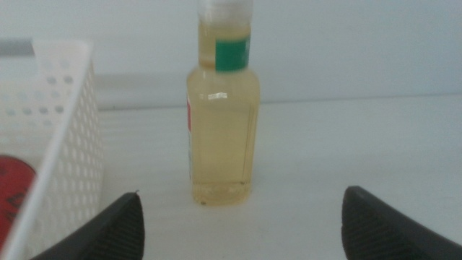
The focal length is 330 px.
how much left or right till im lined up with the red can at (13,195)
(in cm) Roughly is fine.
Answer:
17 cm left
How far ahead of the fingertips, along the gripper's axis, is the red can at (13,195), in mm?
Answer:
114 mm
